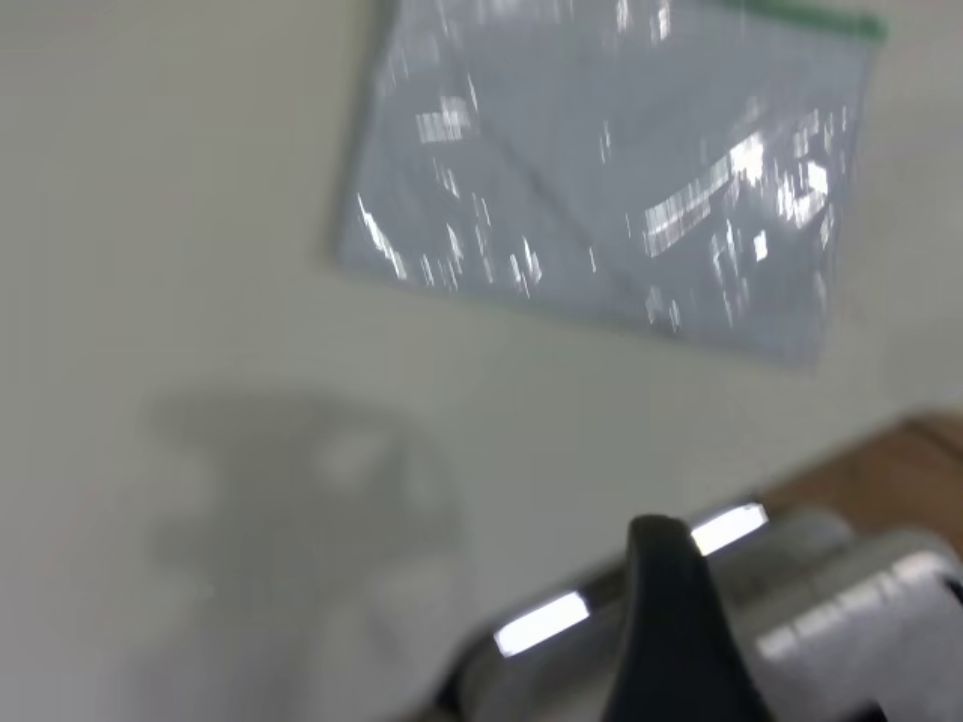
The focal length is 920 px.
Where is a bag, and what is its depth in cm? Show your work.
Location: (604, 164)
Edges: (361, 96), (845, 194)
Size in pixels = √((845 − 361)² + (194 − 96)²) = 494 px
Real size ≈ 30.9 cm
Distance = focal length × real size ÷ size in pixels = 920 × 30.9 ÷ 494 = 57.5 cm
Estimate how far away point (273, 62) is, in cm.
53.1
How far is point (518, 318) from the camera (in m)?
0.554
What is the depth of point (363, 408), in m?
0.533
